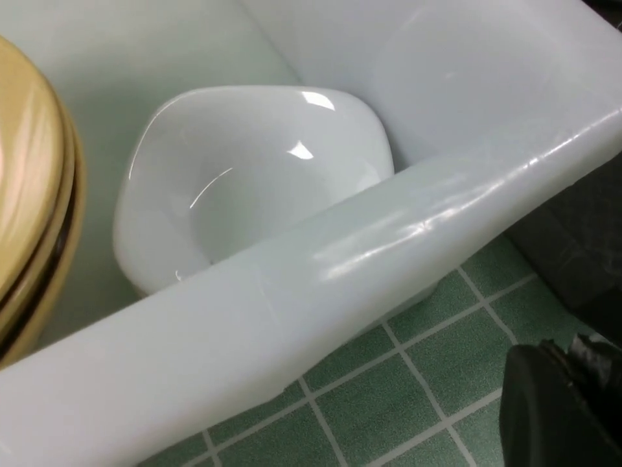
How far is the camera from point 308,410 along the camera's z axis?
269mm

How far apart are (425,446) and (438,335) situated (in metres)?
0.052

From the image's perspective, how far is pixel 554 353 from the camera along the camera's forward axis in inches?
4.28

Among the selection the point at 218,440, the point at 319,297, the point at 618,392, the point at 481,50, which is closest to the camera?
the point at 618,392

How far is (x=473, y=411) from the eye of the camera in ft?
0.855

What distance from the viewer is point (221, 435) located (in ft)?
0.880

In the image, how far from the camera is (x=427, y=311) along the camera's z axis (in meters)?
0.288

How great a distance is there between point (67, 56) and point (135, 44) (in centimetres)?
4.6

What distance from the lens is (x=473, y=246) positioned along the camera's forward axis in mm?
148

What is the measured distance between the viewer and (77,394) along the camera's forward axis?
0.127 metres

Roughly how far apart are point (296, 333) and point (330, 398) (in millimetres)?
149

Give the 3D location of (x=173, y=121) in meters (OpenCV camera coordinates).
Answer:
(-0.068, -0.056, 0.297)

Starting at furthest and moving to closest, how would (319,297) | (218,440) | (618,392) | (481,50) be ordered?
(218,440) → (481,50) → (319,297) → (618,392)

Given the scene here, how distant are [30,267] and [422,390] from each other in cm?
17.1

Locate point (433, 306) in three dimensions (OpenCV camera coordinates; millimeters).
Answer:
(61, 36, 289)

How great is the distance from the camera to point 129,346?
132 mm

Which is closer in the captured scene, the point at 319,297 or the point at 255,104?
the point at 319,297

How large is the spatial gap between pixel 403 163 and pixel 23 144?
16.6 centimetres

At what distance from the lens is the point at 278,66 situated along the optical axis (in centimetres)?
38.7

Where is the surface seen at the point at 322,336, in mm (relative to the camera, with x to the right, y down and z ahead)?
(3, 24, 135)

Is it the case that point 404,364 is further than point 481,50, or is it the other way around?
point 404,364

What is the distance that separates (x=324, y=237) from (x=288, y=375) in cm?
3.4

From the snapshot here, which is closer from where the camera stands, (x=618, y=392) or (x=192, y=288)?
(x=618, y=392)
